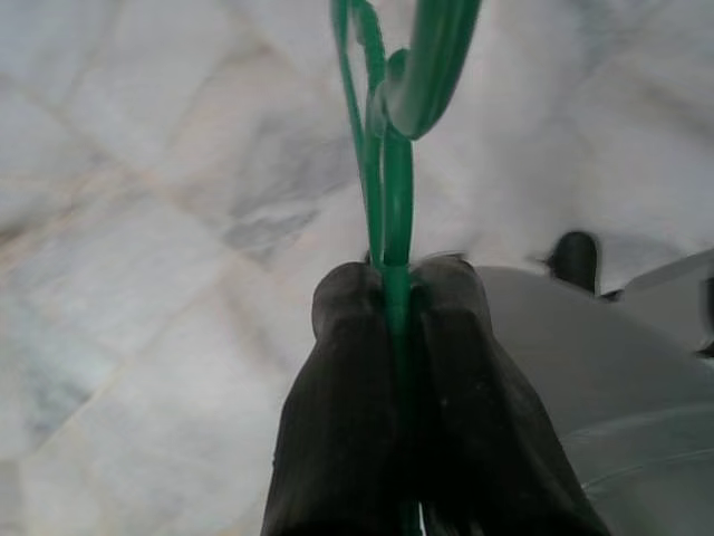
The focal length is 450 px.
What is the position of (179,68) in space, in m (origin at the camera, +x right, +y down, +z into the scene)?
(-0.244, -0.270, 0.593)

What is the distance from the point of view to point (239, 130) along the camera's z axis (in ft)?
1.98

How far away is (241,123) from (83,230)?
0.27 m

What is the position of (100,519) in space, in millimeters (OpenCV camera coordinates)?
(-408, 388, 694)

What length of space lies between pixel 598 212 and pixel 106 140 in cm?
69.0

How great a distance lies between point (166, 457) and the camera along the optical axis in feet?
2.21

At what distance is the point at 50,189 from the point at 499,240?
0.63m

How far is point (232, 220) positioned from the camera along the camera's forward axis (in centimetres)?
62.3

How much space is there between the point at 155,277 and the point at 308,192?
0.25 m

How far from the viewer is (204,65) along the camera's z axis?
0.59 meters

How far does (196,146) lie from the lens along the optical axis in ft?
1.98

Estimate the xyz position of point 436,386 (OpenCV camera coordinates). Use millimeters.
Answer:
(11, 16, 64)

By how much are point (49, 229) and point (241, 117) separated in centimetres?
31.4

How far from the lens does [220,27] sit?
0.59 meters

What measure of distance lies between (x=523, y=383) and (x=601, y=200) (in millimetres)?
659

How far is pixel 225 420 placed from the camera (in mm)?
661

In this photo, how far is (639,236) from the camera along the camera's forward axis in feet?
2.11

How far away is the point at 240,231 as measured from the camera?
625 millimetres
